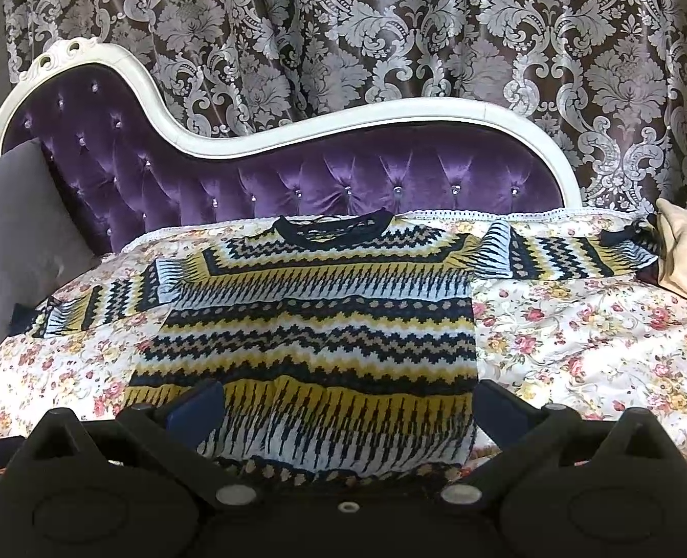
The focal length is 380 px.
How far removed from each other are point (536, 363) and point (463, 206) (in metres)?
0.344

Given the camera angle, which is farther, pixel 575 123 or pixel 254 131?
pixel 254 131

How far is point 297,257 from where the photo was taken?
55.3 cm

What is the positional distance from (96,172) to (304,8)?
1.857 ft

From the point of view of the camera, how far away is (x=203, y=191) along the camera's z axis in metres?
0.732

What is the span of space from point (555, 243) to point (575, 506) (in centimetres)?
53.3

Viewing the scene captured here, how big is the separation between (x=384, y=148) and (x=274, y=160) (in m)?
0.206

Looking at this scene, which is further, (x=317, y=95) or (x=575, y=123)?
(x=317, y=95)

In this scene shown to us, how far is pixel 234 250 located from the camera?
601mm

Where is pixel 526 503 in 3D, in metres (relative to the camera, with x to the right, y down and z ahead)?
(0.029, 0.036, 0.048)

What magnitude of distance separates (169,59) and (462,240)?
0.658 metres

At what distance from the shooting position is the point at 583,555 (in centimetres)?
3.5

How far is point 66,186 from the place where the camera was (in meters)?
0.695

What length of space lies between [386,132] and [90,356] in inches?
22.32

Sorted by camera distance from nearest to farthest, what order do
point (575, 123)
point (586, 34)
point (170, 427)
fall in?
point (170, 427) → point (586, 34) → point (575, 123)

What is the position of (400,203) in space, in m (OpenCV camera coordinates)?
(0.095, -0.126, 0.624)

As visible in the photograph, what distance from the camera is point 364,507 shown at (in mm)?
53

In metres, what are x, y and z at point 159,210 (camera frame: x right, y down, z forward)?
(-0.401, -0.152, 0.757)

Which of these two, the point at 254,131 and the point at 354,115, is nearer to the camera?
the point at 354,115

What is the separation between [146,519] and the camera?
0.044 meters

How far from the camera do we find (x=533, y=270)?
1.451 ft

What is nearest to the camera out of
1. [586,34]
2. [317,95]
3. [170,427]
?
[170,427]

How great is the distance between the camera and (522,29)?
1.492 feet
